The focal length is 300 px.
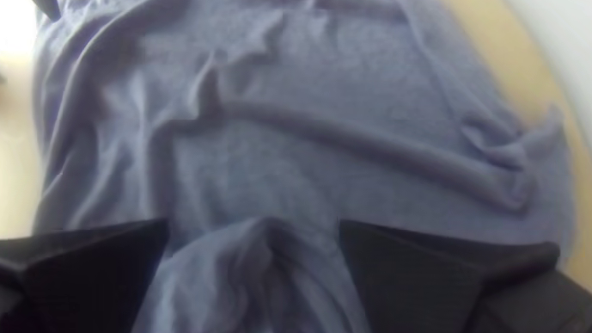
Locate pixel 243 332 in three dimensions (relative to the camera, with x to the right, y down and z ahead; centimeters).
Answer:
(-2.9, 10.1, 15.7)

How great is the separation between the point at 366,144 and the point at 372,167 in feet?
0.053

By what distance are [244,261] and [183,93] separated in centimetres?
13.0

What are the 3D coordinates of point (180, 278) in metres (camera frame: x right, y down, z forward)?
(-0.072, 0.073, 0.170)

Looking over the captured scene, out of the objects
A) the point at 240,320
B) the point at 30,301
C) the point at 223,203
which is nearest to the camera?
the point at 30,301

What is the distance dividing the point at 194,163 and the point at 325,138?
0.092 m

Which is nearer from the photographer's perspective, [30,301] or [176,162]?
[30,301]

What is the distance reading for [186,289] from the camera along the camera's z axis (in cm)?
16.7

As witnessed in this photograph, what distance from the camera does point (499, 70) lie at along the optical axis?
226 millimetres

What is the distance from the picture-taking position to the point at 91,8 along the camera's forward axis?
22.5 cm

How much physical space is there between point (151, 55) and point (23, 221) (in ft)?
0.640

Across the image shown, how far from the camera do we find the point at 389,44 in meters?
0.224

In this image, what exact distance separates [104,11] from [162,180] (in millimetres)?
198

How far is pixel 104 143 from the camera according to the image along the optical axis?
0.195m

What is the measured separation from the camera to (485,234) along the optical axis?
0.195m

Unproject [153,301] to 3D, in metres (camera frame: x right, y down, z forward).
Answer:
(-0.093, 0.094, 0.169)

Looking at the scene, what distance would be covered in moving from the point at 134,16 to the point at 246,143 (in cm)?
16.7

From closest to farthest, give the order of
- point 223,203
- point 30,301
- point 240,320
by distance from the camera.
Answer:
1. point 30,301
2. point 240,320
3. point 223,203

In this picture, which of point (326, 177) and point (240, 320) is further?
point (326, 177)

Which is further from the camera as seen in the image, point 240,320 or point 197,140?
point 197,140

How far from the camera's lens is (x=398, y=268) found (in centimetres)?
7.6

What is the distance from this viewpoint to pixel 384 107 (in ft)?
0.693

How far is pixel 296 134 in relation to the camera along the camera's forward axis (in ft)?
0.668
